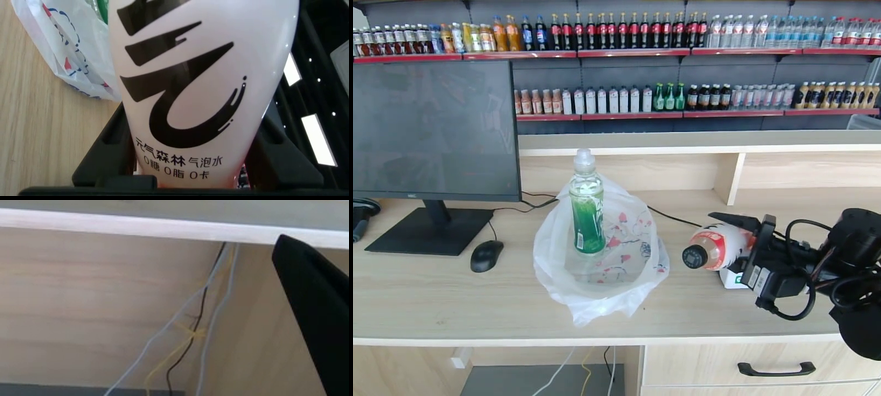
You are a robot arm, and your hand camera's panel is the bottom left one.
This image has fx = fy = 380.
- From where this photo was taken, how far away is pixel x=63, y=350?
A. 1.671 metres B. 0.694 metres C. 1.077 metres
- C. 1.077 metres
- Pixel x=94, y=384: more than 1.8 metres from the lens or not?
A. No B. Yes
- A. No
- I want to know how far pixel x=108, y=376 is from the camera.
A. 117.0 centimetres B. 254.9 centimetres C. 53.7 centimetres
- A. 117.0 centimetres
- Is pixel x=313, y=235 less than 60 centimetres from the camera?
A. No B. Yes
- B. Yes
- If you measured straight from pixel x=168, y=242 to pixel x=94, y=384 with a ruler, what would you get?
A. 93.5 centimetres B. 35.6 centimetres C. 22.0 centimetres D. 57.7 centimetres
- D. 57.7 centimetres
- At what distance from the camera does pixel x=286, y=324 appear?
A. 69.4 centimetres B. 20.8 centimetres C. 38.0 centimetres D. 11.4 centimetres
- A. 69.4 centimetres
